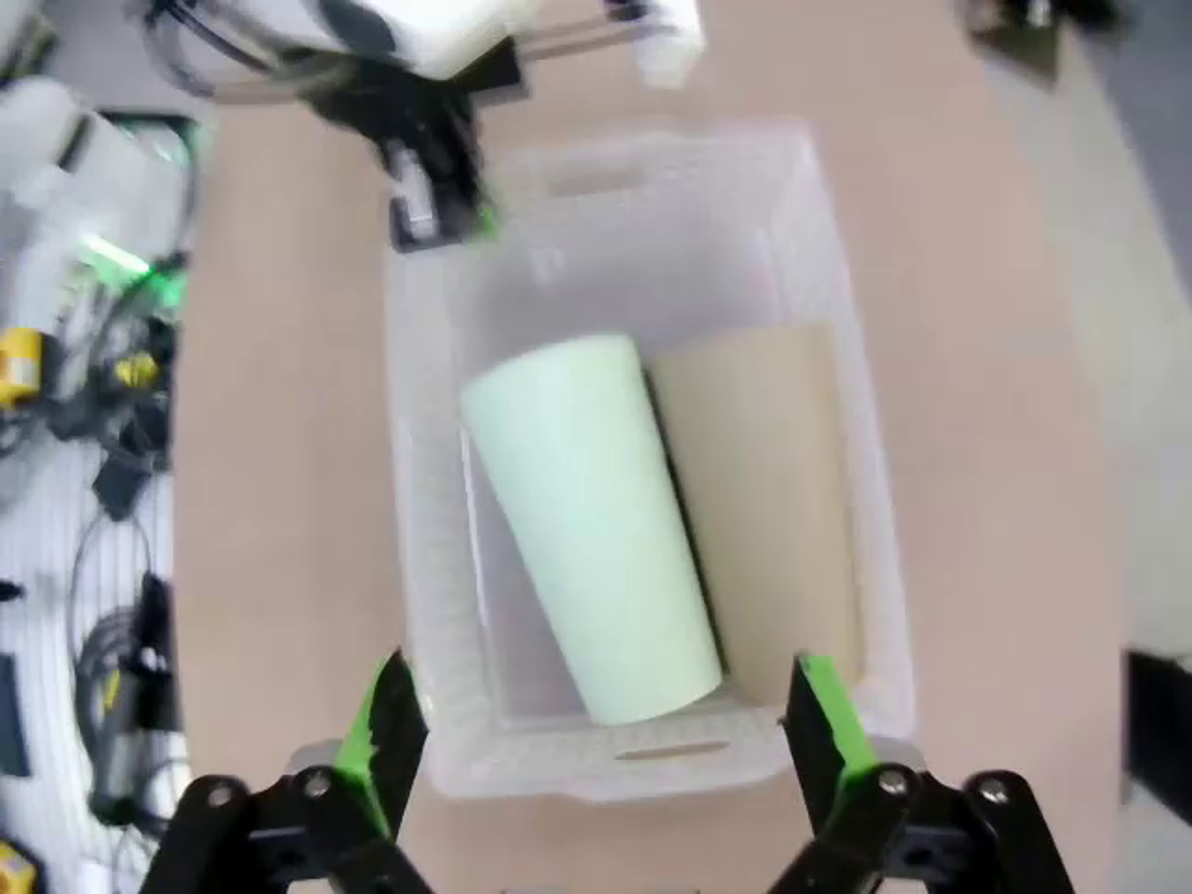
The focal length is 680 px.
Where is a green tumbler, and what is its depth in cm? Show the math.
Position in the image: (585, 522)
Edge pixels: (541, 349), (642, 719)
Span in pixels = sqrt((642 - 541)^2 + (719 - 349)^2) = 384 px
Physical span: about 15.4 cm
Distance = focal length * physical span / span in pixels = 680 * 15.4 / 384 = 27.3 cm
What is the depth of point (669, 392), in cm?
28.0
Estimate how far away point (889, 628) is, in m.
0.268
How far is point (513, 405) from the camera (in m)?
0.265
